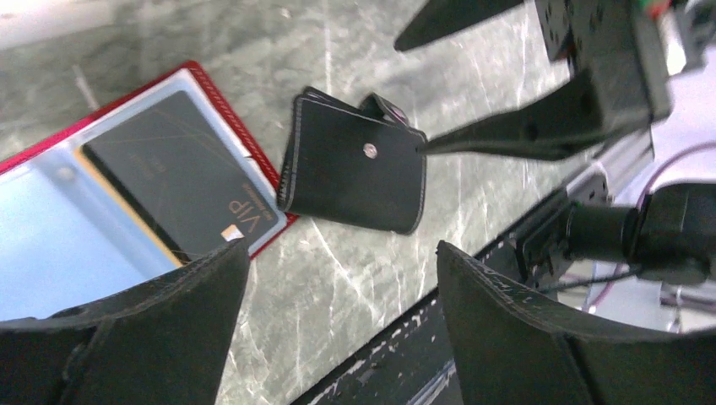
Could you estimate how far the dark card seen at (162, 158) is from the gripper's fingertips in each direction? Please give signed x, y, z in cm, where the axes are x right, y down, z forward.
(-8.9, -4.0, 2.8)

